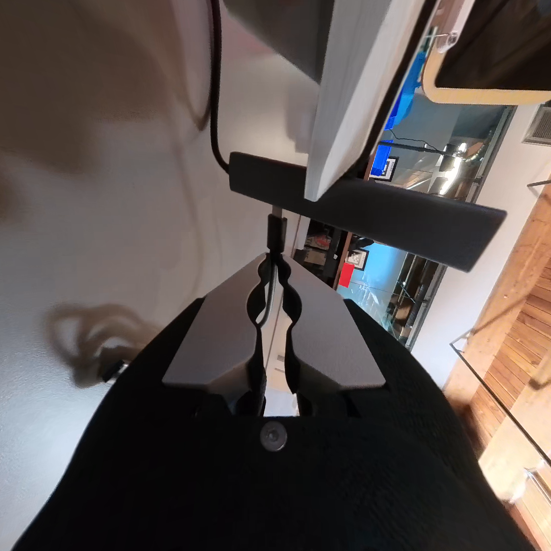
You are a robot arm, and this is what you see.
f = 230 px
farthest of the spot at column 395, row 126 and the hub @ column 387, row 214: the spot at column 395, row 126
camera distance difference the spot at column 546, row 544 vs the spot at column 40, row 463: 7.0ft
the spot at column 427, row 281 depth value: 12.1ft
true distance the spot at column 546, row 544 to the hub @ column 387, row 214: 14.0ft
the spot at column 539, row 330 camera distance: 9.5ft
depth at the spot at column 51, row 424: 0.3ft
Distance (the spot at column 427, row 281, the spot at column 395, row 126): 7.7ft
